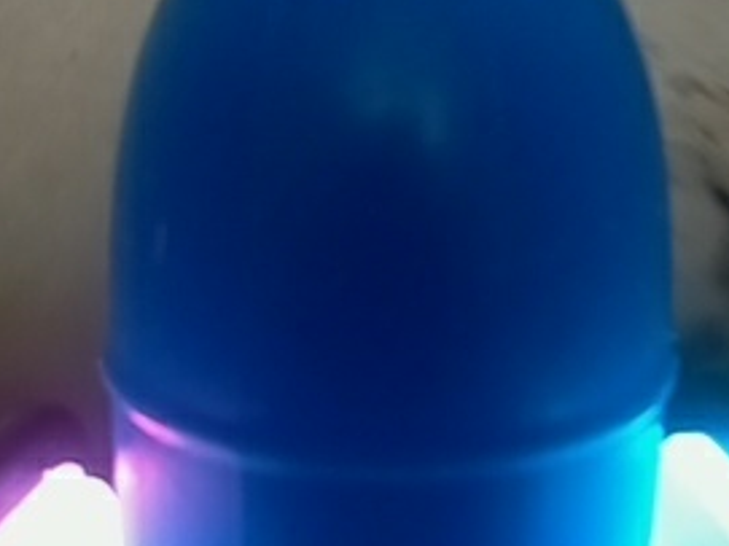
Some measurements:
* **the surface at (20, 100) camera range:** 7.7 centimetres.
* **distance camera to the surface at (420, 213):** 6.2 centimetres.
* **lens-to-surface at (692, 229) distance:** 8.1 centimetres.
